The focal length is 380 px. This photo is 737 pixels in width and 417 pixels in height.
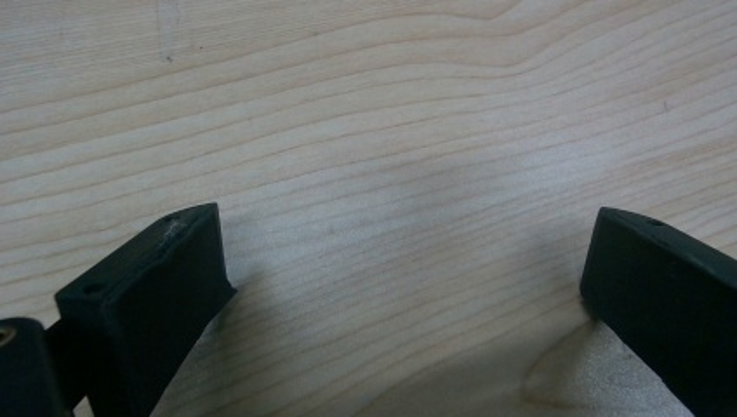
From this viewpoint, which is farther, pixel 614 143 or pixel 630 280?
pixel 614 143

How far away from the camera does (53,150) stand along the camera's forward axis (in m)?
0.12

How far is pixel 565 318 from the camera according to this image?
0.10m

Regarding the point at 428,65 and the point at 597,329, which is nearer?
the point at 597,329

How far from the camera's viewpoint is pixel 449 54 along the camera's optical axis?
5.33 inches

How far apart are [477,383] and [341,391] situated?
1.27 inches

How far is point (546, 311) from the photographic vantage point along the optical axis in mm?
96

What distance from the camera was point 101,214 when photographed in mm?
111

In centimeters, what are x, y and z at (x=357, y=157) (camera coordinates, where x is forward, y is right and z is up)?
(11.8, -0.4, 1.6)

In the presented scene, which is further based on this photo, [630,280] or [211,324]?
[211,324]

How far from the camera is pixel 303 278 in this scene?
102 mm

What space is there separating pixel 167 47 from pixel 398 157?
9.8 cm

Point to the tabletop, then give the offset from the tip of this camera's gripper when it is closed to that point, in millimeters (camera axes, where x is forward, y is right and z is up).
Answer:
(374, 131), offset (8, -8, 32)

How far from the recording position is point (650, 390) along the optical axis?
0.286 feet

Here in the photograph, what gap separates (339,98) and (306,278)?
0.205 feet

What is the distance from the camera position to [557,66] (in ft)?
0.43

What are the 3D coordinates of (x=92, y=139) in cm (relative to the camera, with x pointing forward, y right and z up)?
(12.3, -9.1, 2.3)

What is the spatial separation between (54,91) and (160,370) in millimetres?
122
